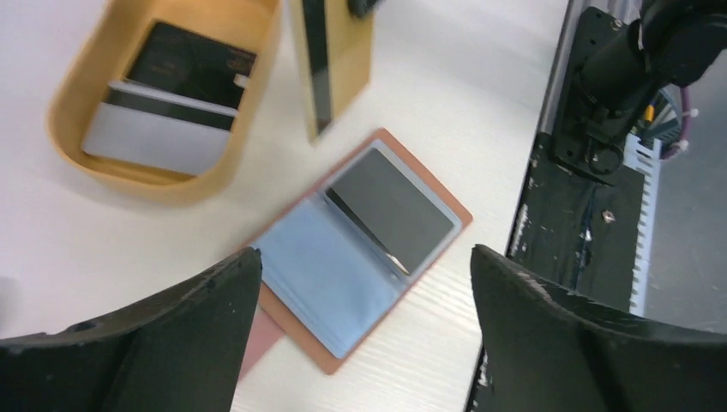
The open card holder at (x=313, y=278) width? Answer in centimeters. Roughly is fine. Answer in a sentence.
The open card holder at (x=313, y=278) has a width of 10 centimeters.
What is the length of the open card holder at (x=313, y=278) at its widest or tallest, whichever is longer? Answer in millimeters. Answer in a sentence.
Judging from the image, the open card holder at (x=313, y=278) is about 137 millimeters long.
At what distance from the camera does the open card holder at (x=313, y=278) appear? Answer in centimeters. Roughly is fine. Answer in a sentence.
The camera sees the open card holder at (x=313, y=278) at a depth of 25 centimeters.
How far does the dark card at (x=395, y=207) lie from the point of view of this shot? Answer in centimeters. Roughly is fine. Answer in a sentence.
The dark card at (x=395, y=207) has a depth from the camera of 27 centimeters.
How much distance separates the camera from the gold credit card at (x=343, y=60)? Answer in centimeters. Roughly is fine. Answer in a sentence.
The camera sees the gold credit card at (x=343, y=60) at a depth of 16 centimeters.
